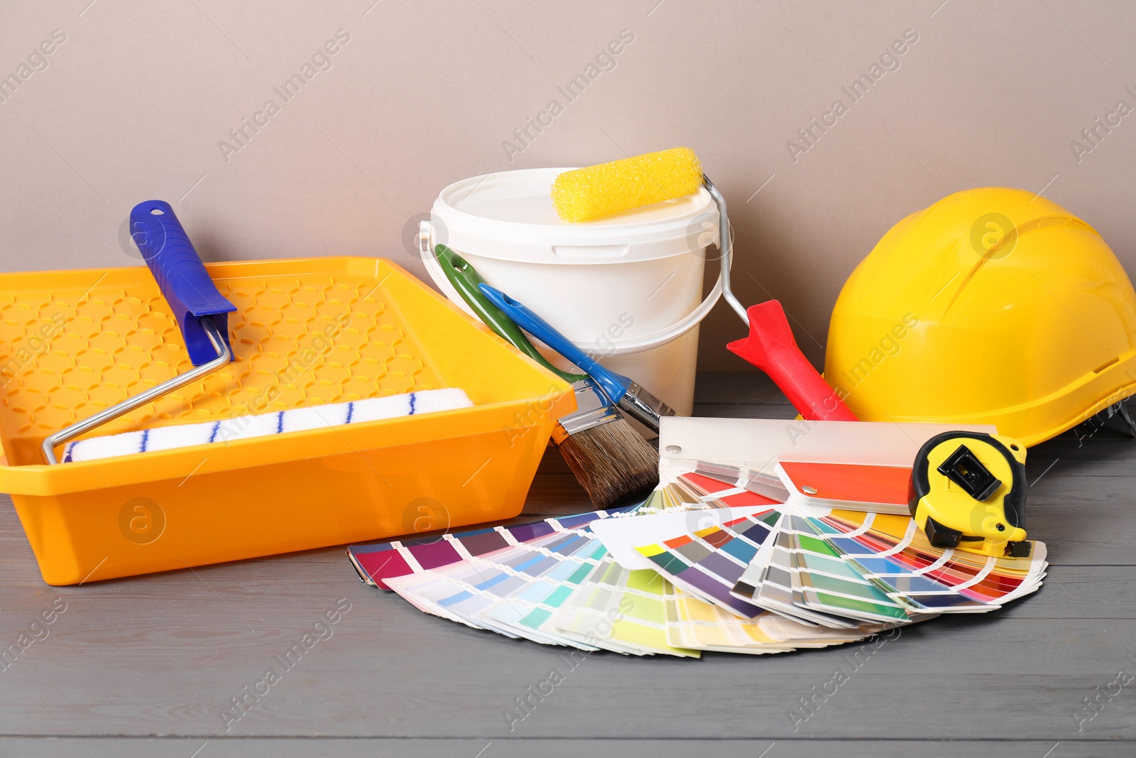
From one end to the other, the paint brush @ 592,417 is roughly 21.5 cm.
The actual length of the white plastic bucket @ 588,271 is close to 20.1 cm.
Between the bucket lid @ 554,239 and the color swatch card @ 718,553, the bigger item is the color swatch card.
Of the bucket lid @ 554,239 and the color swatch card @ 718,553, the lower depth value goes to the color swatch card.
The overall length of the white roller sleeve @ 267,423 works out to 26.5 cm.
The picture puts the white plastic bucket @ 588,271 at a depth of 76.0 cm.
